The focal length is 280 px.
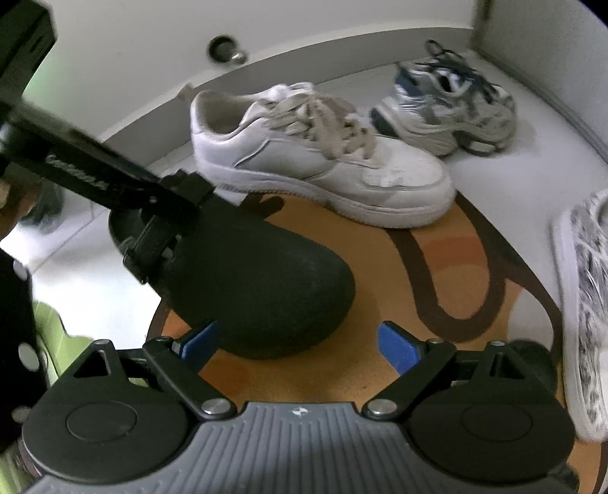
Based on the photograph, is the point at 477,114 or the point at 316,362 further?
the point at 477,114

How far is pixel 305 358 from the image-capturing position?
0.214 metres

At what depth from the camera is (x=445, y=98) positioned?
0.811ft

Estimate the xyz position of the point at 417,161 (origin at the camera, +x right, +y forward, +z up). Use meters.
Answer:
(0.107, 0.237, 0.091)

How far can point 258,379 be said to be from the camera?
0.208 meters

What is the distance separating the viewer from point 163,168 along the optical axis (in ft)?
1.135

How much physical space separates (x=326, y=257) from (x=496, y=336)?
0.175m

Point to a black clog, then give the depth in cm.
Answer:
(266,289), 19.5 cm

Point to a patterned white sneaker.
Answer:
(589,304)

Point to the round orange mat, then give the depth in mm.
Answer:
(456, 274), 237 mm

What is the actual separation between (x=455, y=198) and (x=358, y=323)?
177mm

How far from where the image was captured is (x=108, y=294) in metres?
0.258

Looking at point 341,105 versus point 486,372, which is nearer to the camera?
point 486,372

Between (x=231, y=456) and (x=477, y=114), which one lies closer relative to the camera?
(x=231, y=456)

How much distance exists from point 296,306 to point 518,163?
1.202 feet

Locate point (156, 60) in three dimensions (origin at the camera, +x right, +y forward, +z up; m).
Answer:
(-0.195, 0.269, 0.266)

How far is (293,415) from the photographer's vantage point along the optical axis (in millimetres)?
54

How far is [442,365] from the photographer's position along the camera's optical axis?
0.073 meters

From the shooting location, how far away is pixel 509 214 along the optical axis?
261 millimetres

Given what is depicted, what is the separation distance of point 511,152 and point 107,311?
557 millimetres
